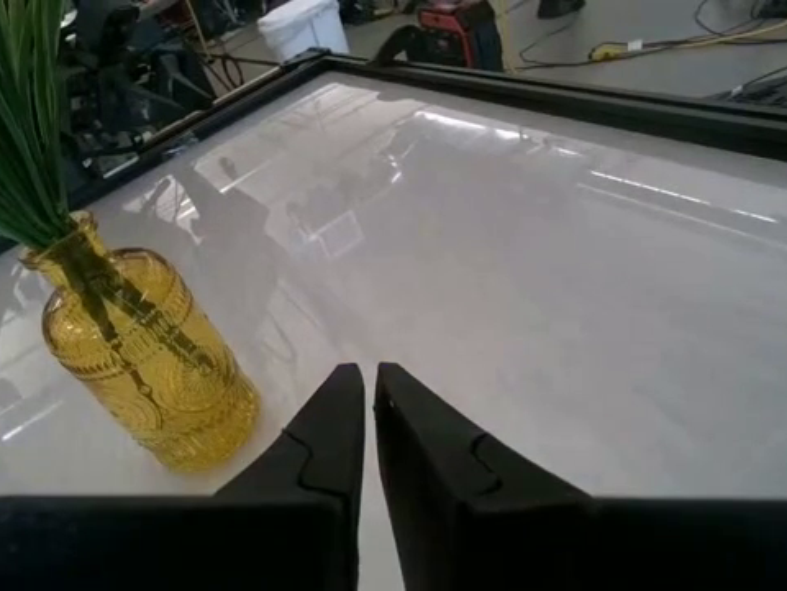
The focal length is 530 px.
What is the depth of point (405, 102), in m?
0.503
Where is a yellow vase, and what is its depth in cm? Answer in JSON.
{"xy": [133, 337], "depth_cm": 21.6}
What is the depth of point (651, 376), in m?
0.204
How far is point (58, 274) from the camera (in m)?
0.200
